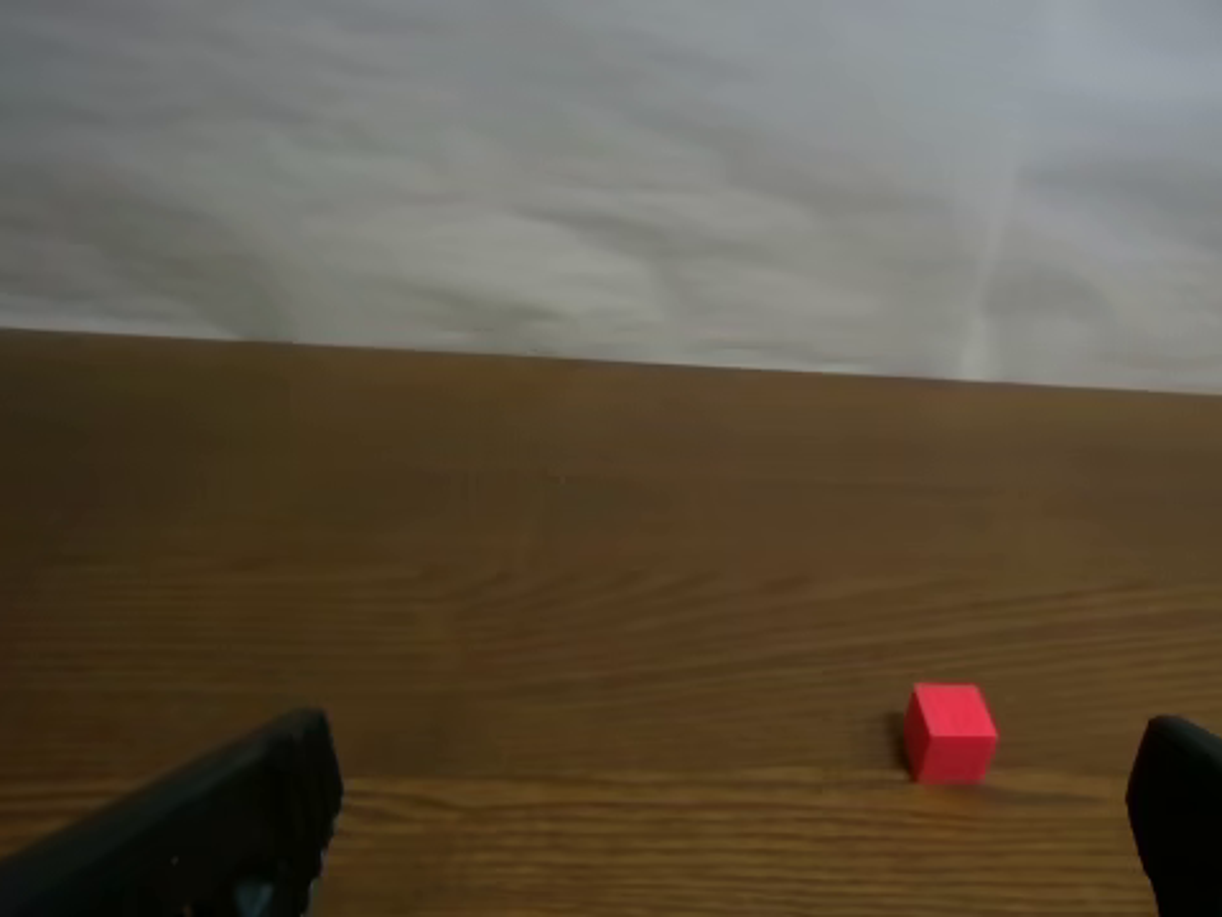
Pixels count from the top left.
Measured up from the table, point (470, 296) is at 4.6 centimeters.
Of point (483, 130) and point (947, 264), point (483, 130) is higher.
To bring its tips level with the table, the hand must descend 17.5 centimeters.
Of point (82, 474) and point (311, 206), point (311, 206) is higher.
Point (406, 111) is 17.3 centimeters above the table.
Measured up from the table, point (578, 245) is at 8.9 centimeters.
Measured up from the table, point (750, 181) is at 14.4 centimeters.
